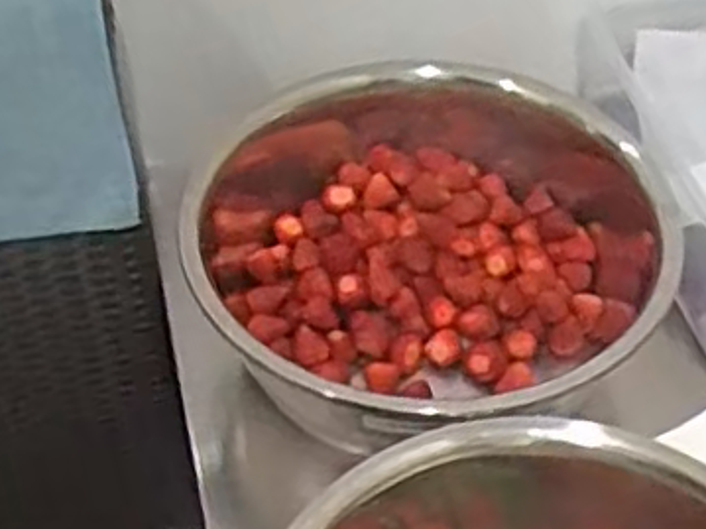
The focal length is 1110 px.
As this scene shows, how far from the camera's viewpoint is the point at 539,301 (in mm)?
806

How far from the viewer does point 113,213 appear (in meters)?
0.795

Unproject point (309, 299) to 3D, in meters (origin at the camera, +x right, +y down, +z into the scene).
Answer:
(-0.031, 0.026, 0.806)

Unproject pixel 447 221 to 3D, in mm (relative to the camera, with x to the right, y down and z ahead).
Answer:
(70, -32, 821)

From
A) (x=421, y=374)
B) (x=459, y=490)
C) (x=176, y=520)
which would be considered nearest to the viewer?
(x=459, y=490)

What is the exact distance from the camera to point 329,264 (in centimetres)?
81.2

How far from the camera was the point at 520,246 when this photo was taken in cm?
82.2

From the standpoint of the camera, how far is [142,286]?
0.825 m

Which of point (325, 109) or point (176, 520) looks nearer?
point (325, 109)

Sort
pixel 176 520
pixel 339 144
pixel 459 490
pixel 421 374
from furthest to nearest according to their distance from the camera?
1. pixel 176 520
2. pixel 339 144
3. pixel 421 374
4. pixel 459 490

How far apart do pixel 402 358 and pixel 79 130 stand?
10.81 inches

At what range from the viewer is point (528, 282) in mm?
810

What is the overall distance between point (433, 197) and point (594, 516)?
0.269 metres

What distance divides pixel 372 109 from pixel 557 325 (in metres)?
0.213

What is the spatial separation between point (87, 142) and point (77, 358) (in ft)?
0.657

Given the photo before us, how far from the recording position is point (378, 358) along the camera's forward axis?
79.2 cm

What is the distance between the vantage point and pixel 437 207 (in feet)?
2.730

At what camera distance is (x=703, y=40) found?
0.948 meters

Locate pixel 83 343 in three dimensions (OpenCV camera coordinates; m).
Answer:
(-0.210, 0.061, 0.873)

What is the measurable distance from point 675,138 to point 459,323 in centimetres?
23.3

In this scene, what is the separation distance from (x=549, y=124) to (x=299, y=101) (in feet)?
0.616

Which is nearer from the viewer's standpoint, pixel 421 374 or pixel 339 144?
pixel 421 374

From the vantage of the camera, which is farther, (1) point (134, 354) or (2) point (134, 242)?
(1) point (134, 354)
